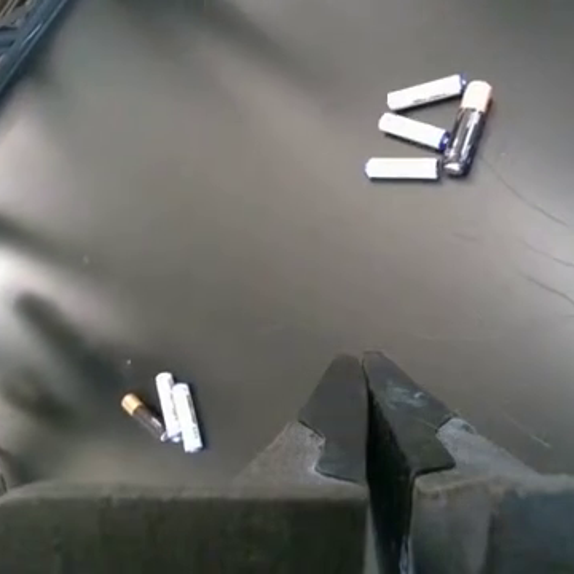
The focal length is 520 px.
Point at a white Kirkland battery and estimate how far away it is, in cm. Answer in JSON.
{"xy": [385, 168], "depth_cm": 29.8}
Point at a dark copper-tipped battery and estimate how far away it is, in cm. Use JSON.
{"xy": [141, 413], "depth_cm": 33.4}
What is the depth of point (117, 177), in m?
0.426
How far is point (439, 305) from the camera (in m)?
0.267
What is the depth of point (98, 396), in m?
0.369
